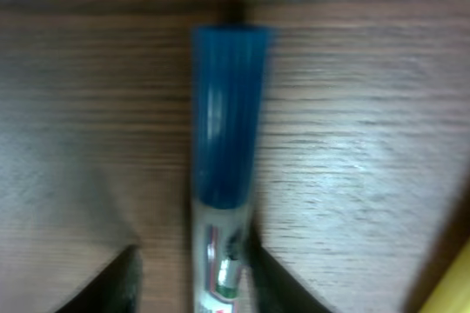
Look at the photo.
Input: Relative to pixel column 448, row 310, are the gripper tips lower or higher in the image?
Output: higher
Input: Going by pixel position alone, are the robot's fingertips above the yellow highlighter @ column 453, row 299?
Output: yes
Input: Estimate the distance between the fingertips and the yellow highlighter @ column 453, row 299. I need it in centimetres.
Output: 8.2
